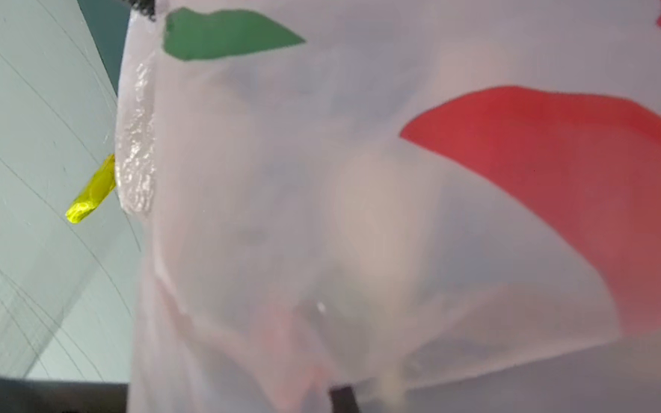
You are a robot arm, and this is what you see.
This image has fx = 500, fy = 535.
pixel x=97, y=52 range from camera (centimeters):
77.8
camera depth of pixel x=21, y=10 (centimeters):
71.9
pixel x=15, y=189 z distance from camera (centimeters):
69.8
